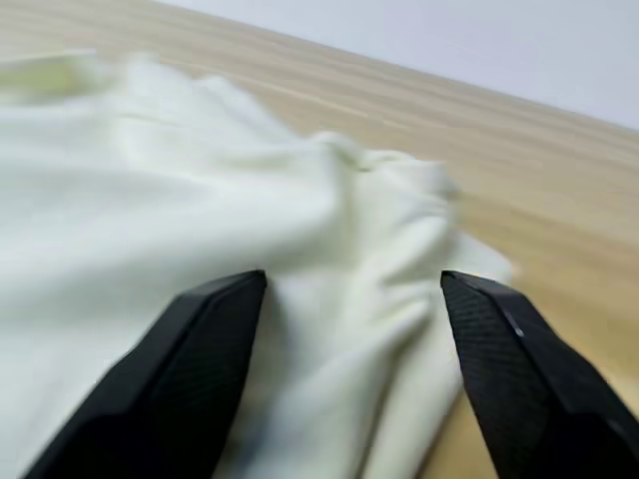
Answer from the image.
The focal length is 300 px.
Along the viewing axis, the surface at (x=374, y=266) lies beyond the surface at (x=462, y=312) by 1.2 inches.
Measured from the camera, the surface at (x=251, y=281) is 3.3 inches away.
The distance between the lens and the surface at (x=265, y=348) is 3.5 inches.
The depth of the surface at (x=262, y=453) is 2.9 inches.
